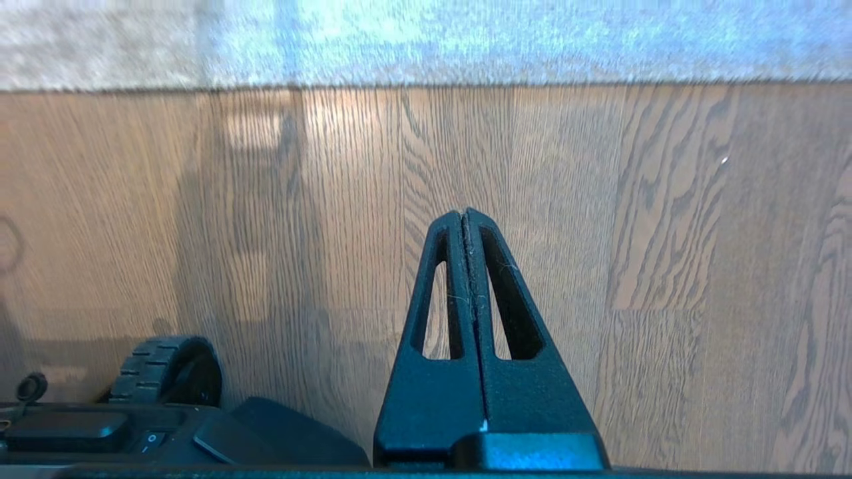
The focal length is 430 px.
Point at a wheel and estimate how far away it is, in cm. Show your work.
Position in the image: (170, 370)
Opposite edges: (121, 369), (220, 371)
Apparent span = √((220 - 121)² + (371 - 369)²) = 99 px
True span ≈ 10.9 cm
Depth = focal length × true span / apparent span = 430 × 10.9 / 99 = 47.3 cm
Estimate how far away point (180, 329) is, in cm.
56.9
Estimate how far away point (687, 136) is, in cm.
47.9
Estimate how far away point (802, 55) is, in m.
0.45
